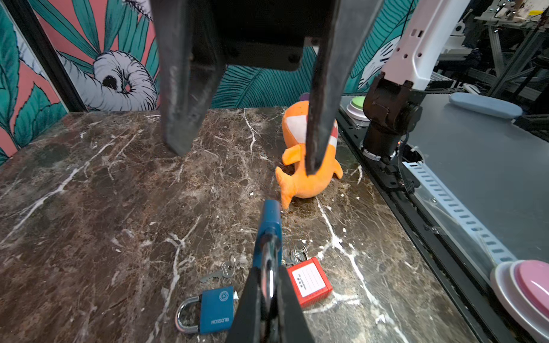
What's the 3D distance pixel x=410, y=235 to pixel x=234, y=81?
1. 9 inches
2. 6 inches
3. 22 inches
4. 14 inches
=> 3. 22 inches
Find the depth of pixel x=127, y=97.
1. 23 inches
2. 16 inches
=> 1. 23 inches
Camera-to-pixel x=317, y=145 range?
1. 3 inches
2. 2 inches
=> 1. 3 inches
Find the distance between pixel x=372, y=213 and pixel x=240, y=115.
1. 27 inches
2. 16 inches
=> 2. 16 inches
